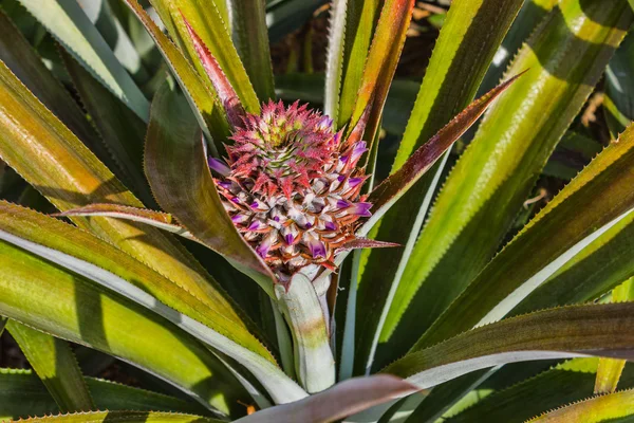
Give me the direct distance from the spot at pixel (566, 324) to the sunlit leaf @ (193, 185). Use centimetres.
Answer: Approximately 18.1 cm.
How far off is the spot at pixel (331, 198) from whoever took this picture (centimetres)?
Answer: Somewhere near 47.3 cm.
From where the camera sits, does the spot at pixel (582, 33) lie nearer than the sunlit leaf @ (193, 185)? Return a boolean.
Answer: False
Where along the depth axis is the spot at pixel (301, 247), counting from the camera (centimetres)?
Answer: I'd estimate 47.5 cm.
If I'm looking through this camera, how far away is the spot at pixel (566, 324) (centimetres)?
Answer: Approximately 43.3 cm.
